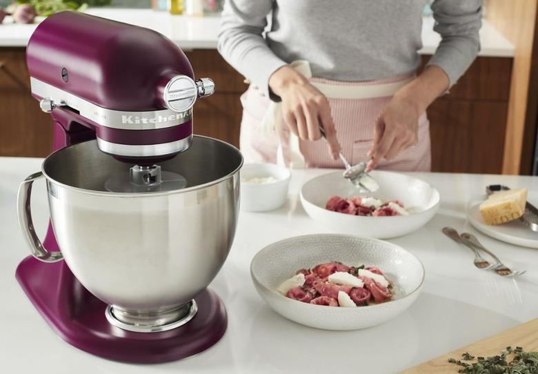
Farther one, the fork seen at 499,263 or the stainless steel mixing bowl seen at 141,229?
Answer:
The fork sits farther back.
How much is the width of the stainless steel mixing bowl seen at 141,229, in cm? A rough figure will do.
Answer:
Best guess: 24 centimetres.
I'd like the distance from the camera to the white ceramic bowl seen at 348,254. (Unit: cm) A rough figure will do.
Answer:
Maybe 147 centimetres.
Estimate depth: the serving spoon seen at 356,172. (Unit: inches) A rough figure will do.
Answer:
The depth is 68 inches.
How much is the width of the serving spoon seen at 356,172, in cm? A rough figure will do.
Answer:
It measures about 4 centimetres.
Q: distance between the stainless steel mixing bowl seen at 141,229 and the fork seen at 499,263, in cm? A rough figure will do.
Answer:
Estimated: 53 centimetres.
